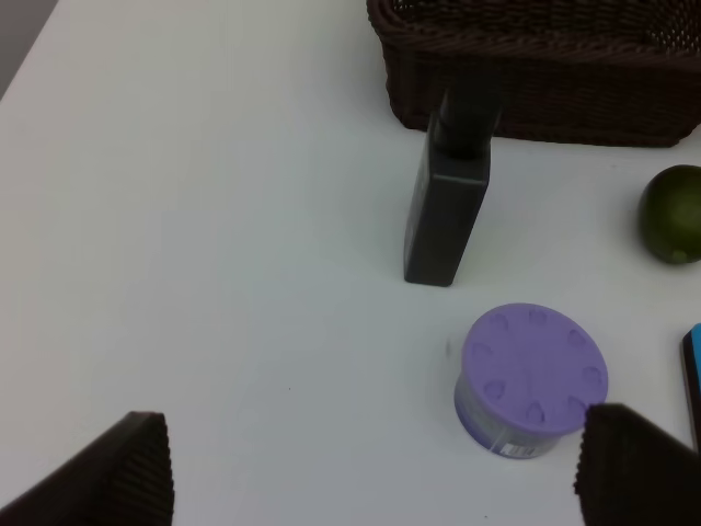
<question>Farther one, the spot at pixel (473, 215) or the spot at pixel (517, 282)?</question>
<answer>spot at pixel (517, 282)</answer>
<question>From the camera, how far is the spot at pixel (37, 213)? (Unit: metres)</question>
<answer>0.454</answer>
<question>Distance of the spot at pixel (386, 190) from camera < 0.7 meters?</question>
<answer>yep</answer>
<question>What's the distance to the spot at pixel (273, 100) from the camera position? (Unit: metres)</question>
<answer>0.543</answer>
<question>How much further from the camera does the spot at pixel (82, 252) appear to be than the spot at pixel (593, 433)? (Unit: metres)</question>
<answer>0.321</answer>
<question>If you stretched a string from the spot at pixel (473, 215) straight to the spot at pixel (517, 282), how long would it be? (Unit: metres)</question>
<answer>0.096</answer>
